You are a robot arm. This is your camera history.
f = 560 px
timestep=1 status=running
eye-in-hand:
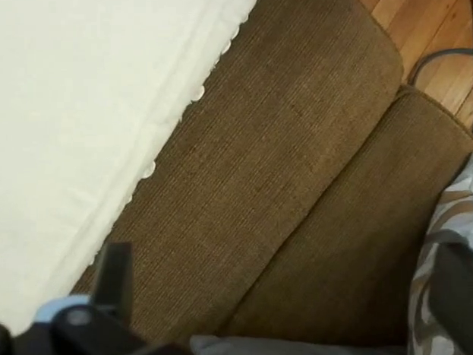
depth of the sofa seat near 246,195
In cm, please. The camera is 66.3 cm from the sofa seat near 246,195.
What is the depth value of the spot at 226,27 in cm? 53.1 cm.
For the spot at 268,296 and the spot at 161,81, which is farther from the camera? Looks like the spot at 268,296.
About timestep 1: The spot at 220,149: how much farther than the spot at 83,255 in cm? I'd say 15.5 cm.
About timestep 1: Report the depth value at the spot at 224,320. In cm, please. 69.9 cm or so.
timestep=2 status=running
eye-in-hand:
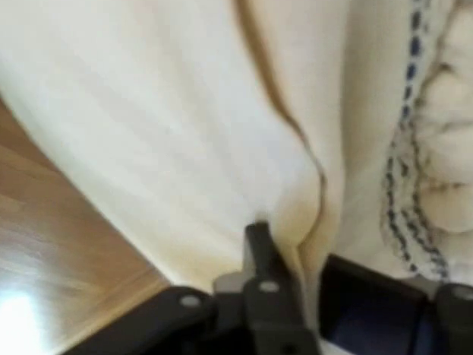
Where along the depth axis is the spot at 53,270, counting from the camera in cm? Depth: 229.8 cm.
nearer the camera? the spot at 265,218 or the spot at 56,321 The nearer one is the spot at 265,218.
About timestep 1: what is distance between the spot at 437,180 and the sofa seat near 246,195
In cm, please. Best guess: 25.8 cm.
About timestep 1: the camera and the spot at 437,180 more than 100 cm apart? No
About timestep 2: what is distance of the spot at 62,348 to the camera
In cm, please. About 292.0 cm from the camera.
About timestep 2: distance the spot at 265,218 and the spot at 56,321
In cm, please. I get 272.7 cm.
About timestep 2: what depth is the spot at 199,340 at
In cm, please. Maybe 11.7 cm.
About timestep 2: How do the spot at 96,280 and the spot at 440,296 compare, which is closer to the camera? Should be the spot at 440,296.
